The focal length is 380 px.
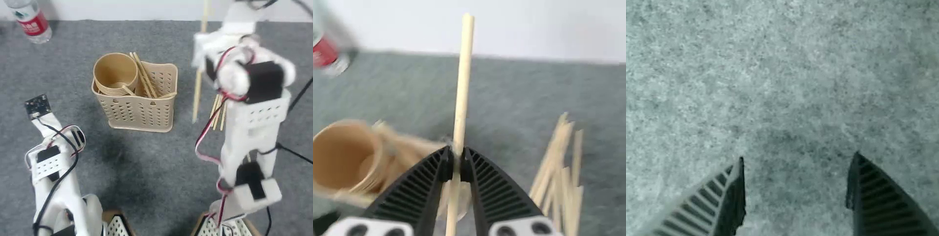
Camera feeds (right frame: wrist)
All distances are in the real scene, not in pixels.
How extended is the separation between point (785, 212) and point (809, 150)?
2.2cm

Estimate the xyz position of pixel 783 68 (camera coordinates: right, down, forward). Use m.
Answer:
(0.001, -0.016, 0.125)

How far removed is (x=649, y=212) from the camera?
124 millimetres

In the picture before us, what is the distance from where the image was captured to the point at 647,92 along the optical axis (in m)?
0.122

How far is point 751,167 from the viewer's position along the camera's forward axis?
0.126m

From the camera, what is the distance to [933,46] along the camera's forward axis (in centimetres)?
12.8

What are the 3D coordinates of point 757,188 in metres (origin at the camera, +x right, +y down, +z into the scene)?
(-0.008, 0.023, 0.126)

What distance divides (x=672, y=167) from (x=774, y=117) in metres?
0.037

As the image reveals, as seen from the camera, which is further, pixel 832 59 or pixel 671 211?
pixel 832 59

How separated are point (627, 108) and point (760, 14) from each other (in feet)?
0.172

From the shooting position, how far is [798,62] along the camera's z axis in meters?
0.125

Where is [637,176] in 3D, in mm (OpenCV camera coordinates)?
(-47, 19, 123)

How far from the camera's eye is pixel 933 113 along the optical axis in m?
0.130

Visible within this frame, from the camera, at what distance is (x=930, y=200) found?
0.432 ft

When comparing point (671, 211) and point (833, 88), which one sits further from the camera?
point (833, 88)

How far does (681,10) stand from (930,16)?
0.273 ft

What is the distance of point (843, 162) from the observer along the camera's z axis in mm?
128

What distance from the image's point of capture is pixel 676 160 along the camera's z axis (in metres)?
0.124

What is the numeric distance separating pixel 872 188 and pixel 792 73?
0.044m
